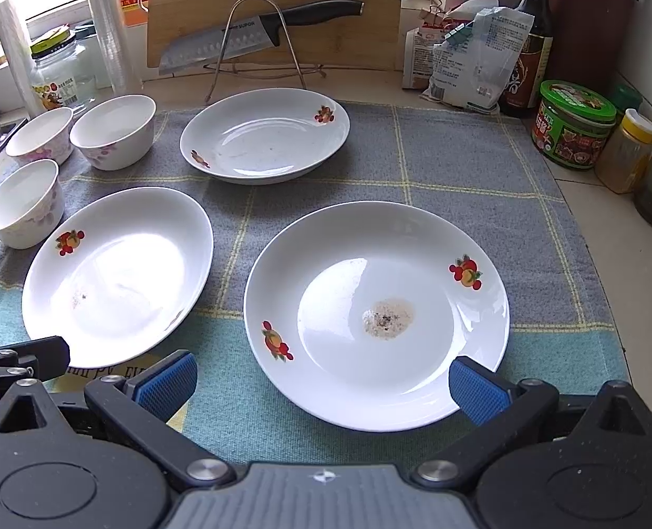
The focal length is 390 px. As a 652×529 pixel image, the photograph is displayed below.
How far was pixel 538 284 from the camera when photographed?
0.303 metres

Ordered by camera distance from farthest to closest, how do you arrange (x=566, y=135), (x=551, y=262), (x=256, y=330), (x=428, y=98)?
(x=428, y=98)
(x=566, y=135)
(x=551, y=262)
(x=256, y=330)

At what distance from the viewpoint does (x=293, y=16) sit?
41.3 cm

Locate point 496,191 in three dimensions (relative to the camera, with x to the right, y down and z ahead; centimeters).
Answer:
(17.6, -7.5, 37.9)

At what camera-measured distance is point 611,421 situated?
7.1 centimetres

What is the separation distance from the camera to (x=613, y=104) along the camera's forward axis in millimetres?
375

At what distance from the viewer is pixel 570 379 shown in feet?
0.825

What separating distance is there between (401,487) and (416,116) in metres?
0.482

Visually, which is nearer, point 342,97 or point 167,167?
point 167,167

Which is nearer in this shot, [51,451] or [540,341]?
[51,451]

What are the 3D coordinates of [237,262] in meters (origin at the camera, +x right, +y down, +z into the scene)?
(-0.074, -0.001, 0.325)

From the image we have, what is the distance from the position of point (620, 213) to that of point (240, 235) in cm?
42.3

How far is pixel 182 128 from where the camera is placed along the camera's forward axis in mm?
469

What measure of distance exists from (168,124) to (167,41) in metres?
0.128

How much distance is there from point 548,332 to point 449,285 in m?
0.091

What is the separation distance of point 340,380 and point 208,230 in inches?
6.01

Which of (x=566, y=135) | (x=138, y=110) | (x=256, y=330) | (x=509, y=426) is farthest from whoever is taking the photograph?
(x=138, y=110)

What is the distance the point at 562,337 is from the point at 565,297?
0.041 meters

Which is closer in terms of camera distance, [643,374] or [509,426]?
[509,426]

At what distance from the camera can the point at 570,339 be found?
0.272 m

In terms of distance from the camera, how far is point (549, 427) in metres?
0.080

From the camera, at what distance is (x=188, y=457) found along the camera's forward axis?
0.198 ft

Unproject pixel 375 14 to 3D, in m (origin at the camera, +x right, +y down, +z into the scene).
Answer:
(0.060, -0.306, 0.416)
